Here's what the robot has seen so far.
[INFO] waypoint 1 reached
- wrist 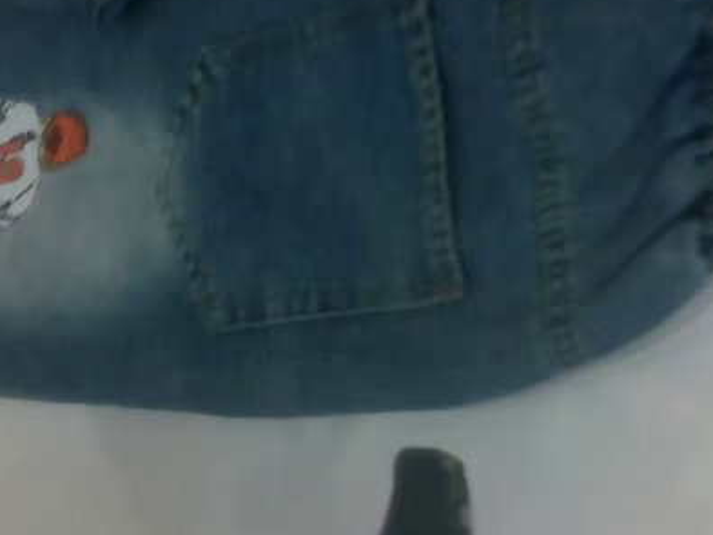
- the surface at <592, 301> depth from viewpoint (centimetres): 34
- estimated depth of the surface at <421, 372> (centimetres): 37
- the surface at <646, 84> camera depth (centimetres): 34
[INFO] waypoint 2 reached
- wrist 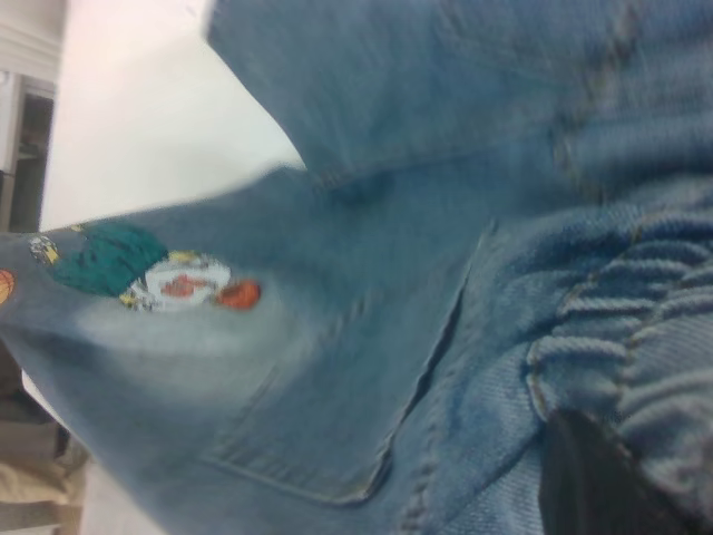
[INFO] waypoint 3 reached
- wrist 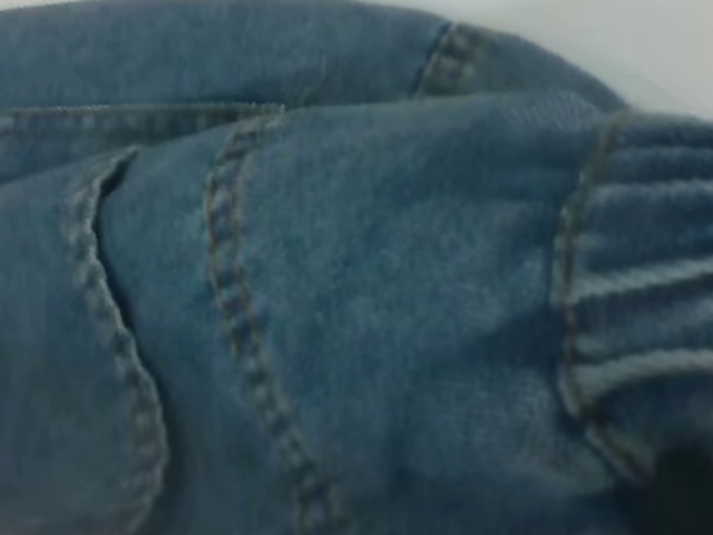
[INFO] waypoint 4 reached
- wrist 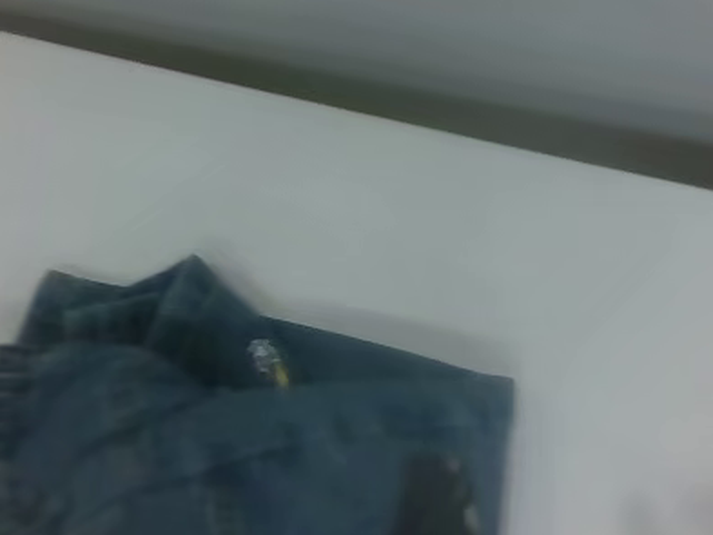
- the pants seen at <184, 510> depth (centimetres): 49
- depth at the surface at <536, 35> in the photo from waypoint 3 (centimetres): 23
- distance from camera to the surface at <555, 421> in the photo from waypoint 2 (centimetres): 12
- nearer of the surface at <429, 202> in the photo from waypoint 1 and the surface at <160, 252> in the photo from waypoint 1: surface at <429, 202> in the photo from waypoint 1
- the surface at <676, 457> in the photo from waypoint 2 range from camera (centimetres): 10
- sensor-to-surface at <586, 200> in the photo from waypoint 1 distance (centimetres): 35
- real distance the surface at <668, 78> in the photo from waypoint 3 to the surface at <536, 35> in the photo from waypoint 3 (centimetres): 3
